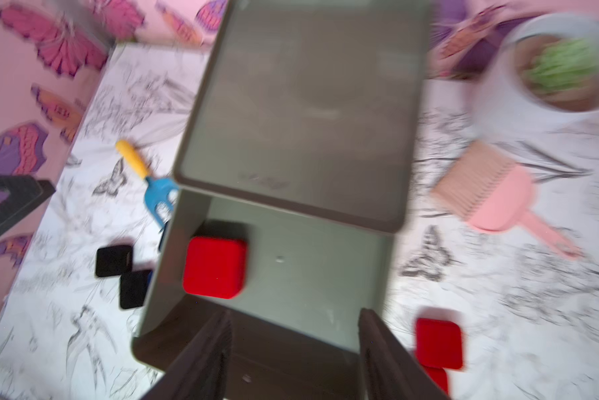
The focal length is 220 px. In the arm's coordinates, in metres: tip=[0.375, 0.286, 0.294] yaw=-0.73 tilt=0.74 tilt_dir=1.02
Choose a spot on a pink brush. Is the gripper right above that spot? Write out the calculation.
Pink brush: pixel (493, 197)
Going straight down, the gripper lands at: (319, 288)
Error right in the image ~ 0.260 m
Error up in the image ~ 0.114 m
Image right, in the arm's axes = (cos(yaw), sin(yaw)) = (cos(-0.73), sin(-0.73)) = (0.745, -0.667)
Image up, in the arm's axes = (-sin(yaw), cos(yaw)) = (0.667, 0.745)
Move = error right * image right + error up * image up = 0.260 * (0.745, -0.667) + 0.114 * (0.667, 0.745) = (0.270, -0.088) m
Target = tip + move = (0.375, 0.286) + (0.270, -0.088) = (0.645, 0.198) m
Distance to move = sqrt(0.270**2 + (-0.088)**2) = 0.284 m
Lined up (within 0.02 m)? 0.284 >= 0.02, so no
